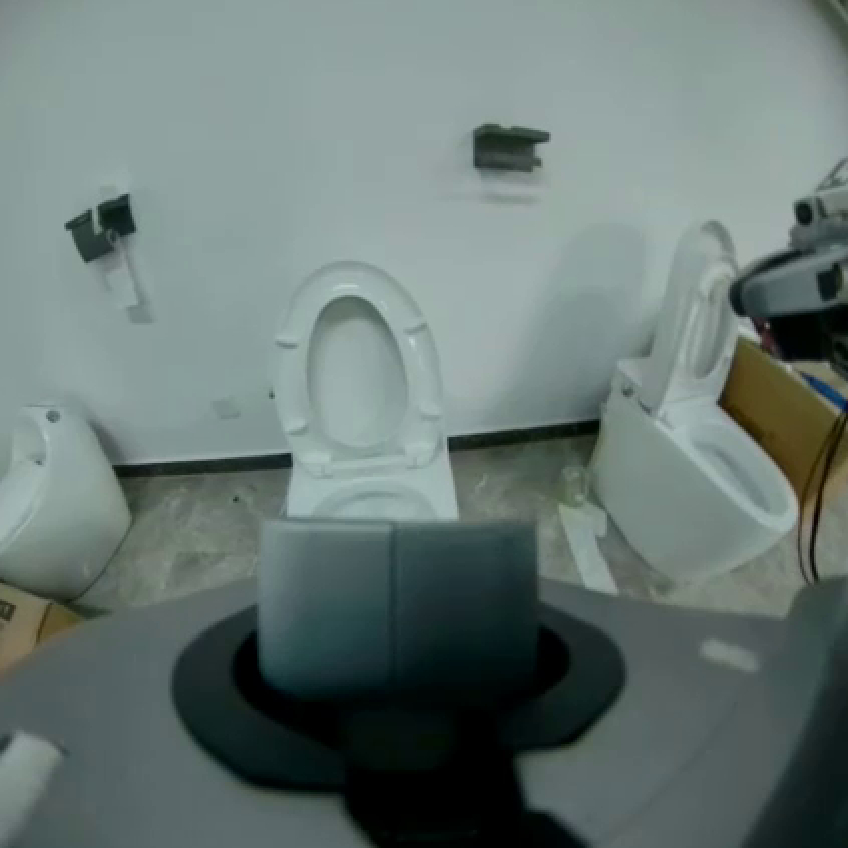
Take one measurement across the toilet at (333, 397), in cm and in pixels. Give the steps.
Actual span ≈ 34.3 cm
Edges: (274, 404), (442, 385)
Span in the image = √((442 − 274)² + (404 − 385)²) = 169 px
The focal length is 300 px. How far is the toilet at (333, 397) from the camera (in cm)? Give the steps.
Depth = focal length × actual span ÷ span in the image = 300 × 34.3 ÷ 169 = 60.9 cm
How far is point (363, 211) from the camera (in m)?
0.681
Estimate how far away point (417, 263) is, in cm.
77.4
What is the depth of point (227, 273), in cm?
74.4
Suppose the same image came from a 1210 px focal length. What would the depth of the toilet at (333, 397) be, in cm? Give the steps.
Depth = focal length × actual span ÷ span in the image = 1210 × 34.3 ÷ 169 = 245.6 cm
